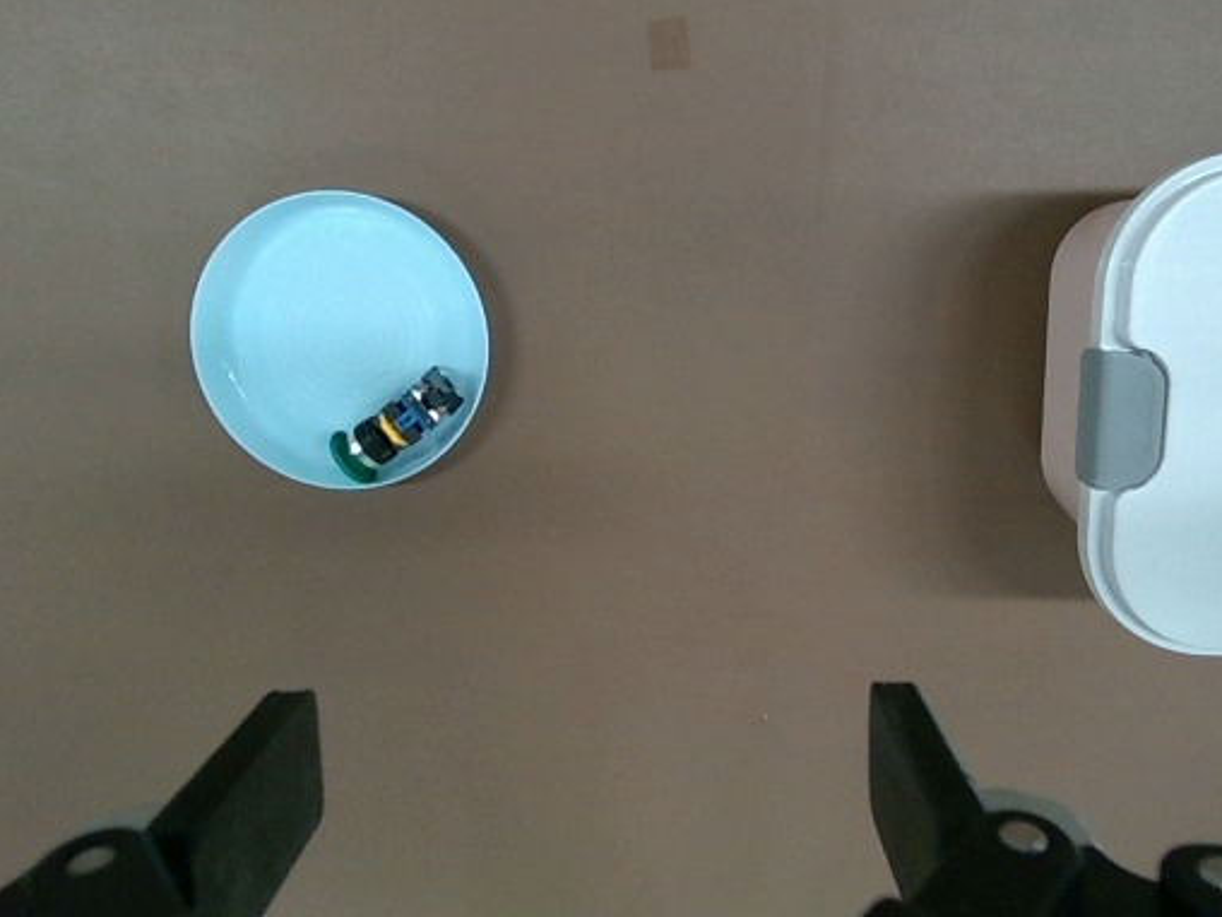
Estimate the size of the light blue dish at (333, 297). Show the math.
True size ~ 18.6 cm
Opposite edges: (191, 340), (487, 340)
Apparent size = 487 - 191 = 296 px
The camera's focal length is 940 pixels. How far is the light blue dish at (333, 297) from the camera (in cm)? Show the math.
Distance = focal length * true size / apparent size = 940 * 18.6 / 296 = 59.1 cm
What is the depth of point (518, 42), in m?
0.55
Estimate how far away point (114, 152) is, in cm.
57.4
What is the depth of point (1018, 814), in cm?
10.8
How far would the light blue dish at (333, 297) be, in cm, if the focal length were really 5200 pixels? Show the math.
Distance = focal length * true size / apparent size = 5200 * 18.6 / 296 = 326.8 cm
